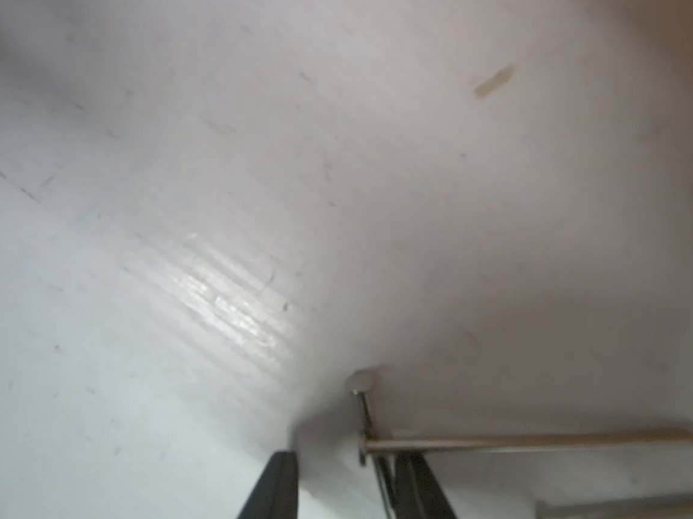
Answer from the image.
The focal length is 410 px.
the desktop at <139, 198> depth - 8 cm
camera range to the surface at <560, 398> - 8 cm
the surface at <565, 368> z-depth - 8 cm
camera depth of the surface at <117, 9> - 7 cm
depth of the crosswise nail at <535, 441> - 9 cm
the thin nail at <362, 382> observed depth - 9 cm
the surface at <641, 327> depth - 8 cm
